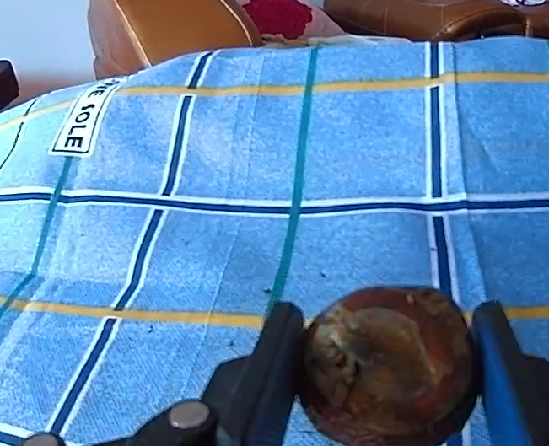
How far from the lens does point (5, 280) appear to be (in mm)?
287

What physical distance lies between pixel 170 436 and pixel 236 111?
0.262 meters

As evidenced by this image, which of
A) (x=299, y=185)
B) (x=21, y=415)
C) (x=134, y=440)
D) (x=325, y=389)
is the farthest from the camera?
(x=299, y=185)

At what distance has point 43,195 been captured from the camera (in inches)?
12.49

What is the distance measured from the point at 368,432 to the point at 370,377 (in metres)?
0.012

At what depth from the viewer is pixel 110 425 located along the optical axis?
194 mm

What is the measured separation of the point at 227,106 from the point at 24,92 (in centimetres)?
221.8

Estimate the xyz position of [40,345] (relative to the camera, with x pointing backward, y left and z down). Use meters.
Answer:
(-0.236, 0.119, 0.061)

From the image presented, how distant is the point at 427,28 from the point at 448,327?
200.3 cm

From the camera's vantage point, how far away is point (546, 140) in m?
0.259

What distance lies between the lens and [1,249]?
1.005ft

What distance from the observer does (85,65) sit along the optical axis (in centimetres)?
221.4

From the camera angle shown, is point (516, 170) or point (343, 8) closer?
point (516, 170)

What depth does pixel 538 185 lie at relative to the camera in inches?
10.16

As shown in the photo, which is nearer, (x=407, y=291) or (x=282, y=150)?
(x=407, y=291)

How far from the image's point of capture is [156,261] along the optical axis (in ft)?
0.897

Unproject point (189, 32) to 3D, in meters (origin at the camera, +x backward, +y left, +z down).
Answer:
(-1.131, 0.211, -0.431)
